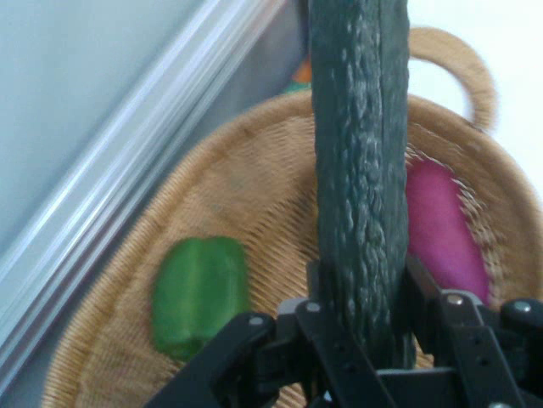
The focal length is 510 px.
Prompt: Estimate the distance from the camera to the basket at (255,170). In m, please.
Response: Approximately 0.380 metres.

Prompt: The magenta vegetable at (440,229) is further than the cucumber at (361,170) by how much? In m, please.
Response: It's 0.195 metres farther away.

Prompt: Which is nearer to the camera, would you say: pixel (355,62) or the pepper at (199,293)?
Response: Pixel (355,62), by the look of it.

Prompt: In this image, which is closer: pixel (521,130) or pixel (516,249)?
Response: Going with pixel (516,249).

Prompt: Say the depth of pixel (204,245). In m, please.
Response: 0.353 metres.

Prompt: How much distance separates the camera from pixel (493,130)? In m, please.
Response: Looks like 0.409 metres.

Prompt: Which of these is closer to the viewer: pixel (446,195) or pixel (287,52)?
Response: pixel (446,195)

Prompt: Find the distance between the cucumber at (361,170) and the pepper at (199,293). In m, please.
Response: approx 0.210 metres

